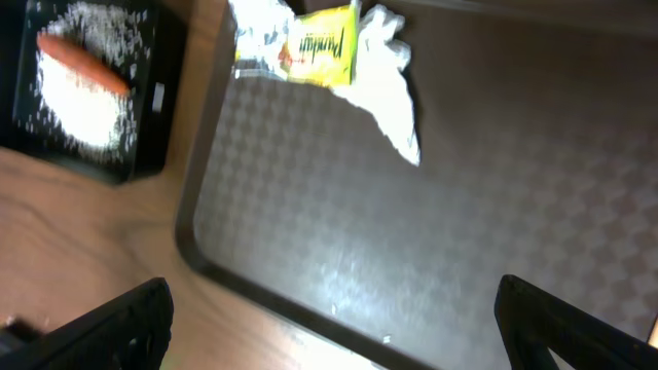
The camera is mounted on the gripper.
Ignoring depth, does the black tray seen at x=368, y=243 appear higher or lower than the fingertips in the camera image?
Higher.

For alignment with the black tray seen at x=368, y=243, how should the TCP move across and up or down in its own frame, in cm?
3.4 cm right, then 8.8 cm down.

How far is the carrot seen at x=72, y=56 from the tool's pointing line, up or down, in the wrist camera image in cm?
4.9 cm up.

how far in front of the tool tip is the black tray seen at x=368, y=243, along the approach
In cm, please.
About 15.9 cm.

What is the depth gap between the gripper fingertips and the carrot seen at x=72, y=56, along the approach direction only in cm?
About 30.1 cm.

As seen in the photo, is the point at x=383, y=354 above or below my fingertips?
Below.

